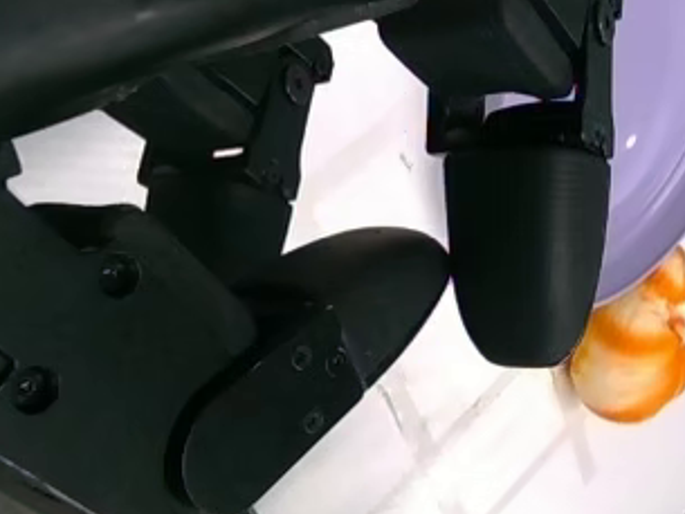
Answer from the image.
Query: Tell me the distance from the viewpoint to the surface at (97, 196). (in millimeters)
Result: 269 mm.
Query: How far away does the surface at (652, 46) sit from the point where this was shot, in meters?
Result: Looks like 0.394 m.
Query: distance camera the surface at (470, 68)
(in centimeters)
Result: Estimated at 12.9 cm.
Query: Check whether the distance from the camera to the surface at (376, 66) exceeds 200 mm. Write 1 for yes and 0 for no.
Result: 1
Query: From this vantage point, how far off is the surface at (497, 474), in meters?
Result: Its depth is about 0.493 m.
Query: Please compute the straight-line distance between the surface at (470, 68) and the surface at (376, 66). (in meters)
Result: Estimated: 0.184 m.
